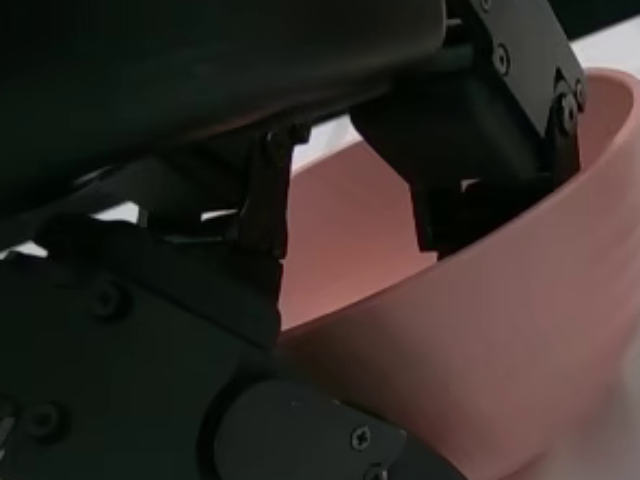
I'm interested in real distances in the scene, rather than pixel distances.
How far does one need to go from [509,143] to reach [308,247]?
0.103m

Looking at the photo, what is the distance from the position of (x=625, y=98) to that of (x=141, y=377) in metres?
0.119

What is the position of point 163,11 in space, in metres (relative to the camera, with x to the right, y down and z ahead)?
(-0.012, -0.018, 0.070)

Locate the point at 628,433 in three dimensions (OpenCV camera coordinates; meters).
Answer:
(0.067, 0.042, 0.177)

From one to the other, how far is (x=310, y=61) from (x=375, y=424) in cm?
5.6

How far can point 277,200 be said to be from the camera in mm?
133

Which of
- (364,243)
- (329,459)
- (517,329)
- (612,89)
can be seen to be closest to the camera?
(329,459)

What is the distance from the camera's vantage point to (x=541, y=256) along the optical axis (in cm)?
13.0

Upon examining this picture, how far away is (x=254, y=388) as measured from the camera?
0.102 meters

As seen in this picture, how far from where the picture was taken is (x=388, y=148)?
0.137 m

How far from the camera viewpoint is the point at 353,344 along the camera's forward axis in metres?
0.131

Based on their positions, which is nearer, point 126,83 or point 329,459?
point 126,83

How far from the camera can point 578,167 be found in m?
0.147

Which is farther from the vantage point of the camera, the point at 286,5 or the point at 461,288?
the point at 461,288

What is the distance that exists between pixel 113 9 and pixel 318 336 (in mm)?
73

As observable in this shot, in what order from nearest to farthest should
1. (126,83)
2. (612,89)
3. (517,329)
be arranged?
(126,83) → (517,329) → (612,89)

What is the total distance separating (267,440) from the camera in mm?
104

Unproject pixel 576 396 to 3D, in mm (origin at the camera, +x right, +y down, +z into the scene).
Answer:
(45, 28, 146)

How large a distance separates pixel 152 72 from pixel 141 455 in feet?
0.142

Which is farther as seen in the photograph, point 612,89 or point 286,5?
point 612,89

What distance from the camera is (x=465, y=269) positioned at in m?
0.127

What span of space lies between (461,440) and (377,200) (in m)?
0.100

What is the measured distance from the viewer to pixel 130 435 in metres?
0.093
